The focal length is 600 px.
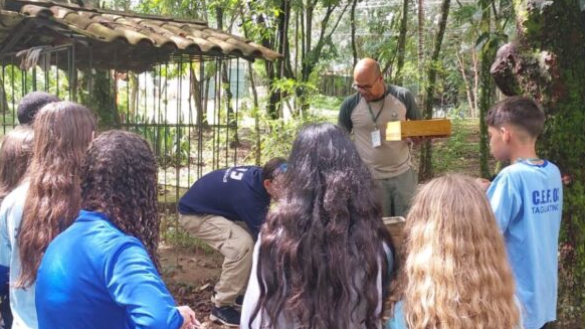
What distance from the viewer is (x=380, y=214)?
1.96m

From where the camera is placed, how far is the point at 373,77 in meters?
4.96

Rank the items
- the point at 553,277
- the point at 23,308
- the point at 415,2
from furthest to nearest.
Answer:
the point at 415,2 → the point at 553,277 → the point at 23,308

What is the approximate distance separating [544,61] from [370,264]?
91.5 inches

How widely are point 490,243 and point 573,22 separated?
88.6 inches

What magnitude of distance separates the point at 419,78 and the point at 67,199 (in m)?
7.97

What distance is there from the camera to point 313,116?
8.13 m

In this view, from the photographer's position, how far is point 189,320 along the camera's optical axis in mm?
1846

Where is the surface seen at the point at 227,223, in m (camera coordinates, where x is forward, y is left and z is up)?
(4.64, 0.50, -0.46)

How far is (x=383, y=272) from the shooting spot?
1910mm

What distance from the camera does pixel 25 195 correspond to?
2311mm

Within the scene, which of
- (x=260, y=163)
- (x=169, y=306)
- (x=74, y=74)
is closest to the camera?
(x=169, y=306)

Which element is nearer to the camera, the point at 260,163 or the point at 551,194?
the point at 551,194

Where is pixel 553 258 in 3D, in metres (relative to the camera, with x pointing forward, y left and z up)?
(2.79, -1.19, -0.43)

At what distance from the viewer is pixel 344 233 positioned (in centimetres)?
184

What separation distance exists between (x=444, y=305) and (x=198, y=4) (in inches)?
425

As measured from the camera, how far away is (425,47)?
13.9 meters

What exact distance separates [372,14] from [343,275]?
536 inches

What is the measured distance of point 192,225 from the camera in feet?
15.5

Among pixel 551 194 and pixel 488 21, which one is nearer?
pixel 551 194

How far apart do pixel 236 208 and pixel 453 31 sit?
564 inches

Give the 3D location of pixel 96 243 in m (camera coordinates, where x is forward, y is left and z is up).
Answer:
(1.70, 0.56, -0.23)
